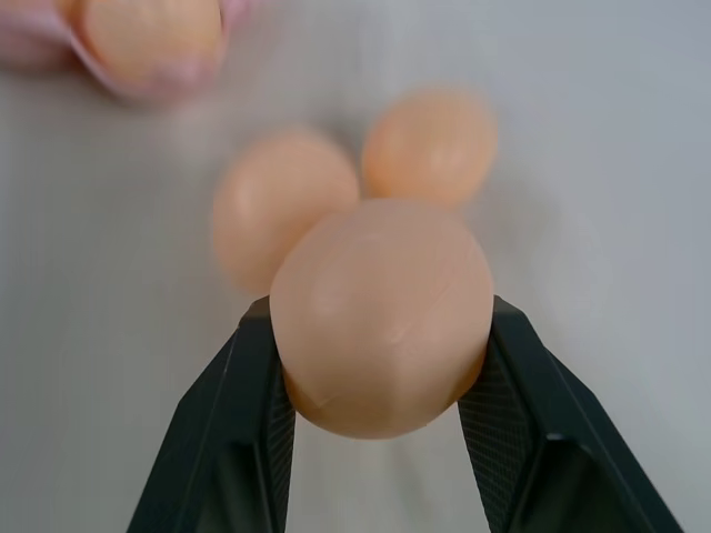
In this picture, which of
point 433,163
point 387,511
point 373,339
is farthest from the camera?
point 433,163

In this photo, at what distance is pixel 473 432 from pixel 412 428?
0.050ft

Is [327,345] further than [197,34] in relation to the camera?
No

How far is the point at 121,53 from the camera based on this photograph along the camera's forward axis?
5.56 inches

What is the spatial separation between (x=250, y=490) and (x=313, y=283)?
3.1 cm

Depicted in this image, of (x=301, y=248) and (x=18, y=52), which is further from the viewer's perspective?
(x=18, y=52)

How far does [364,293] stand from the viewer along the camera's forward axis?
2.59 inches

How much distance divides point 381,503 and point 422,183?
86mm

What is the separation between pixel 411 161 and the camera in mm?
130

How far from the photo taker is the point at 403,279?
0.220 ft

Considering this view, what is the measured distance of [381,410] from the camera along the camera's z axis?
67 millimetres

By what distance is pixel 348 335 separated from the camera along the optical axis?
65 mm

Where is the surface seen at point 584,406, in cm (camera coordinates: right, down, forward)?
(3.3, 2.0, 6.1)

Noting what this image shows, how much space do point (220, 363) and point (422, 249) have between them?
0.036 m

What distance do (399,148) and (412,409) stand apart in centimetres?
8.6

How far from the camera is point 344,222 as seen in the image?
0.243ft

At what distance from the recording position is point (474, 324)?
70 millimetres

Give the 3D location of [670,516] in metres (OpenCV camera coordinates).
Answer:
(0.040, 0.031, 0.054)

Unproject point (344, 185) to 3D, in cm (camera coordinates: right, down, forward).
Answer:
(-0.1, -2.1, 11.7)

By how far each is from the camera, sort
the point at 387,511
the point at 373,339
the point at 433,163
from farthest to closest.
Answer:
the point at 433,163, the point at 387,511, the point at 373,339

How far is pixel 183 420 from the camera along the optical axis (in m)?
0.060
